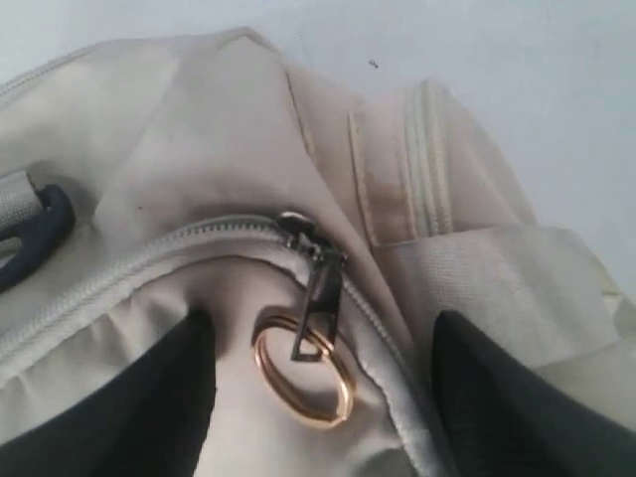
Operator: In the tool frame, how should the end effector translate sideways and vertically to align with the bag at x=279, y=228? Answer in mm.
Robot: 10 mm to the left, 29 mm up
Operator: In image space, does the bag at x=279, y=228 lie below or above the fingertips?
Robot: above
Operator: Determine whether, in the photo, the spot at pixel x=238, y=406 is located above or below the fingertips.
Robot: below
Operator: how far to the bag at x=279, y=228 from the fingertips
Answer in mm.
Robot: roughly 31 mm
